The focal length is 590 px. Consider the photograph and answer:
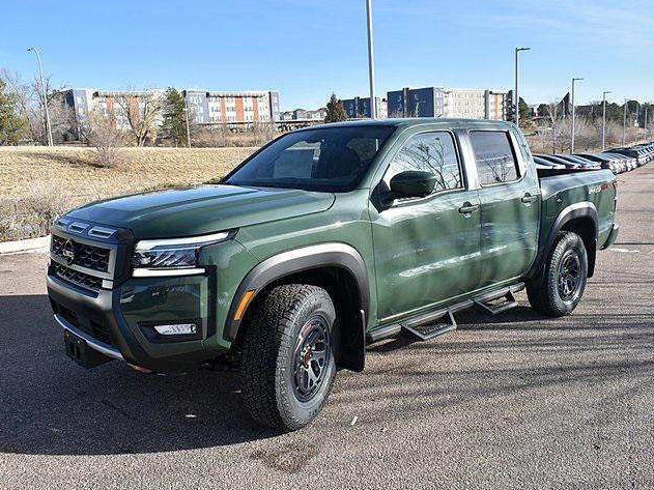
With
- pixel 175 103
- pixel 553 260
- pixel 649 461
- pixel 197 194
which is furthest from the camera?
pixel 175 103

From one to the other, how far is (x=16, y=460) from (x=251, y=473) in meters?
1.33

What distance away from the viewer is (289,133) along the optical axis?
5.12 meters

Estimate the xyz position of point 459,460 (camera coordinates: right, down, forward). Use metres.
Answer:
(0.72, 1.18, 3.21)

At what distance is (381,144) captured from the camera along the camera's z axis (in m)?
4.12

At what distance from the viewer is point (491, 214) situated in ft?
15.5

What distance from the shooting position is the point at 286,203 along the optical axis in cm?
349

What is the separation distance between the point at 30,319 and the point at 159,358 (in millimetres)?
3576

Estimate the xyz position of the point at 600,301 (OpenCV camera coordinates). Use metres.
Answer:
(2.97, 0.62, 6.38)

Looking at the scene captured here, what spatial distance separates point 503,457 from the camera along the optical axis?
127 inches

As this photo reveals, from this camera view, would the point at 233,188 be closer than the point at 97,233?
No

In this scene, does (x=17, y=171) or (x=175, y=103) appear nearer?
(x=17, y=171)

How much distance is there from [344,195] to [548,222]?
2.59 meters

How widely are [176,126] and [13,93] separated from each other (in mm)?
20409

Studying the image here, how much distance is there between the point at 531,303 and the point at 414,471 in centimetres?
320

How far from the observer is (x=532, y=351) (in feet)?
16.1

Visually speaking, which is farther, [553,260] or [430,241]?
[553,260]

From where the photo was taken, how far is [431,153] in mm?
4435

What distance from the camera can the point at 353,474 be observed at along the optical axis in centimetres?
309

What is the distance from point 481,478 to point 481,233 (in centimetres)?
211

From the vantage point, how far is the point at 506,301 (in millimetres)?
5290

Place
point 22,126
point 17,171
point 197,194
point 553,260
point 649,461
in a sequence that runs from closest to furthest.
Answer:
point 649,461, point 197,194, point 553,260, point 17,171, point 22,126

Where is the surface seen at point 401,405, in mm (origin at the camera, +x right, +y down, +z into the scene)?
(499, 1075, 3926)
